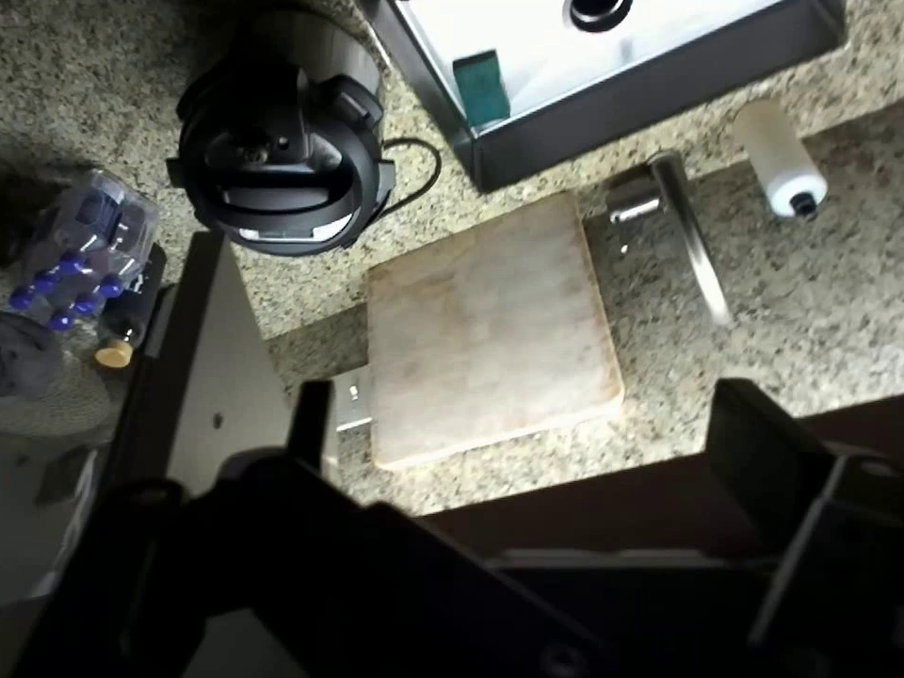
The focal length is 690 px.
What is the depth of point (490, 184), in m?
1.09
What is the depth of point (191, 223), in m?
1.11
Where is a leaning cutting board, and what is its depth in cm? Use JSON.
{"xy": [489, 330], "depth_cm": 101.6}
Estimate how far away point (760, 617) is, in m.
0.08
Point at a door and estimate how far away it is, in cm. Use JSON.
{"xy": [230, 363], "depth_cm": 35.7}
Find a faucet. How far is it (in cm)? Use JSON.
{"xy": [690, 234], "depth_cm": 73.0}
